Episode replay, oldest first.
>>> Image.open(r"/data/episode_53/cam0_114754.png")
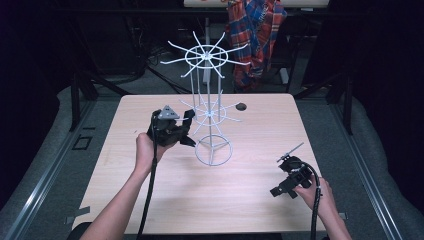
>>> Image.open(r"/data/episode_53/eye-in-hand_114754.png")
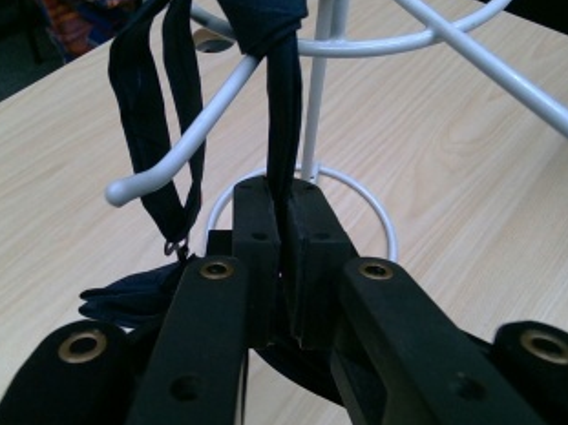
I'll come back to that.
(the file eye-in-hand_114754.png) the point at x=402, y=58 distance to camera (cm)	41
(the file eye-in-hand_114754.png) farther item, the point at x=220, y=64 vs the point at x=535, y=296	point at x=220, y=64
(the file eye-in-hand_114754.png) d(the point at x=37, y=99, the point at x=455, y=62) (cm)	42
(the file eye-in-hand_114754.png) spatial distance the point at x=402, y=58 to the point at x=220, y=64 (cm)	19
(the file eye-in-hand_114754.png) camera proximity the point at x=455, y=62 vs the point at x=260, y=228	point at x=260, y=228
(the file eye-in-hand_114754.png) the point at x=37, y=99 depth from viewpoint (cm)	36
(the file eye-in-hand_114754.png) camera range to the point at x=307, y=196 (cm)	11
